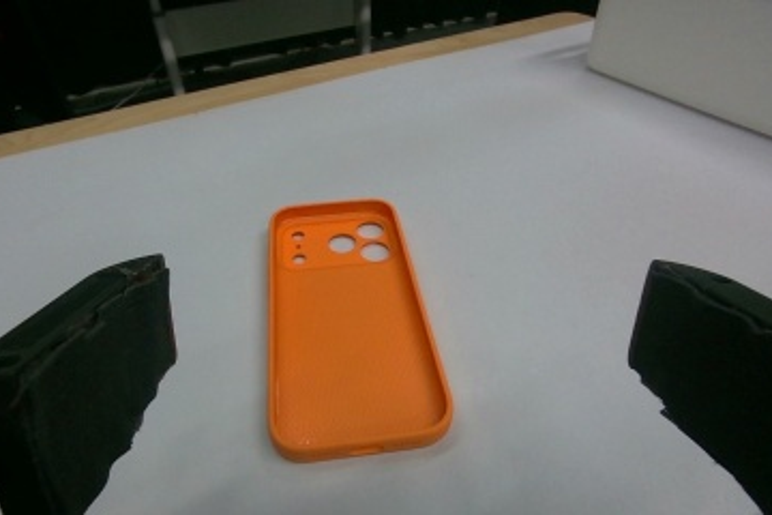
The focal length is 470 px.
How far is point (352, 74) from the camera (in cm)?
51.9
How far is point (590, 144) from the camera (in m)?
0.362
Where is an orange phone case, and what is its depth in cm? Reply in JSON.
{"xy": [359, 402], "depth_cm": 19.7}
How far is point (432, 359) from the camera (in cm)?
21.1
